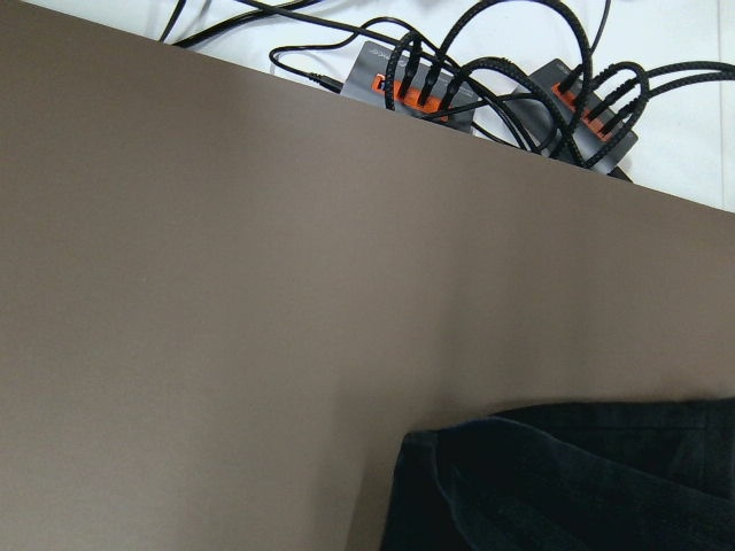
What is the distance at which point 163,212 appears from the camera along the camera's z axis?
0.28 metres

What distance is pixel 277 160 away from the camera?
30.4cm

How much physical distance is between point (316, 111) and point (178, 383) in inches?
6.82

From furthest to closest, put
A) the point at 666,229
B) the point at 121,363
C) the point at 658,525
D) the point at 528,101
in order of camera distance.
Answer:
1. the point at 528,101
2. the point at 666,229
3. the point at 658,525
4. the point at 121,363

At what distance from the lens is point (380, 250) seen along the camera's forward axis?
29.9cm

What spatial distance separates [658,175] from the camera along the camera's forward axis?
0.46 m

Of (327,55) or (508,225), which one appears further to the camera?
(327,55)

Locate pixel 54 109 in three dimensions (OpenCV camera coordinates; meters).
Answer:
(-0.169, -0.091, 0.287)

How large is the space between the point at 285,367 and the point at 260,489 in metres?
0.06

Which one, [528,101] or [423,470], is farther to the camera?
[528,101]

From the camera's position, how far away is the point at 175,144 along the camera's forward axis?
295 mm

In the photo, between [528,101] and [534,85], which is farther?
[528,101]

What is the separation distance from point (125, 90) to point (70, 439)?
0.19 m

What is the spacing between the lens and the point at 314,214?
0.978ft

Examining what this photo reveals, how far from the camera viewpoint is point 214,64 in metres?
0.32

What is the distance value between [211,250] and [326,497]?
5.38 inches

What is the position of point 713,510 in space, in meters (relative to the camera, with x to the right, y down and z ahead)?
(0.184, 0.123, 0.282)

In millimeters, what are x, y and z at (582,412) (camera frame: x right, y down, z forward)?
(117, 73, 291)

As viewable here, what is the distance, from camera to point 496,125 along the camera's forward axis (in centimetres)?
41.3

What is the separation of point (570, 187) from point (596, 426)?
0.15 metres

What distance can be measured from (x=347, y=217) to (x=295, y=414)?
0.365 ft

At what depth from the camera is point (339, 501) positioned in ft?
0.84

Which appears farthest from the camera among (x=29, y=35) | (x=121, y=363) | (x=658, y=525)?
(x=29, y=35)
